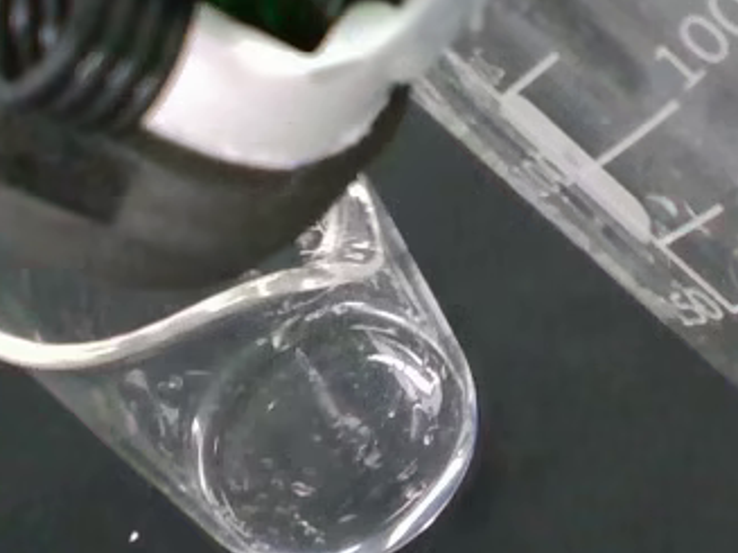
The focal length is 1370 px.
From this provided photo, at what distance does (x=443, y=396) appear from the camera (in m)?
0.28

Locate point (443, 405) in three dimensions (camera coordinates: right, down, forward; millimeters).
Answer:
(15, 26, 275)

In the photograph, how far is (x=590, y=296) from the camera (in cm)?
29.6

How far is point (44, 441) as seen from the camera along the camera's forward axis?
320 mm

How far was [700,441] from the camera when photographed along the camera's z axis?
27.0 centimetres

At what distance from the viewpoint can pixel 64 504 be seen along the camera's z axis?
1.014 ft

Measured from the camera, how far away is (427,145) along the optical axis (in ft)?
1.09

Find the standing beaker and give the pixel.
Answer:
(271, 407)

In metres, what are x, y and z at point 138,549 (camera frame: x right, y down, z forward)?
(-0.048, 0.058, 0.297)

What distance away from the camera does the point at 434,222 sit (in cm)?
32.1

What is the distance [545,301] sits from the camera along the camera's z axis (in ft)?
0.98

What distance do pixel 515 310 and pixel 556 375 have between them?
0.02 meters
